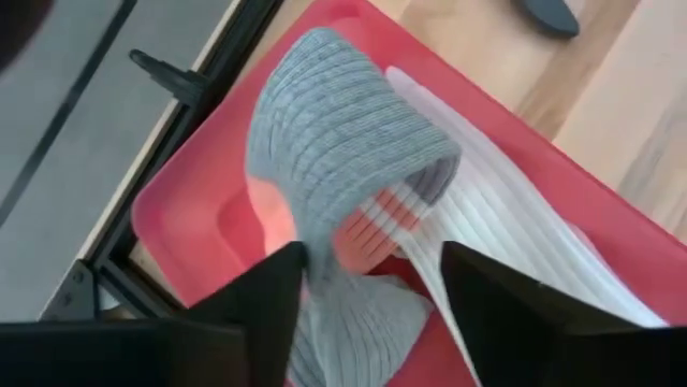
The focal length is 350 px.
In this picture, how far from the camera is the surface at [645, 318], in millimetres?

Approx. 152 millimetres.

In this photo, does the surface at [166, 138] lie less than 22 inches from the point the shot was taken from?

Yes.

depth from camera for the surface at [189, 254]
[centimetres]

Approx. 24.1 centimetres.

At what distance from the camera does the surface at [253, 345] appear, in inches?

Approx. 2.5 inches.

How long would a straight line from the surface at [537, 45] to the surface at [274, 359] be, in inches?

Approx. 9.9 inches.

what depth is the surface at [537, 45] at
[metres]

Approx. 0.230 metres.

